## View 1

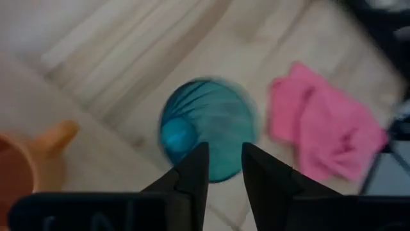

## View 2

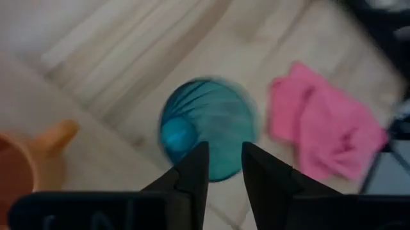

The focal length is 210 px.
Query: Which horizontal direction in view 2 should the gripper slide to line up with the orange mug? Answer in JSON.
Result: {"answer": "left"}
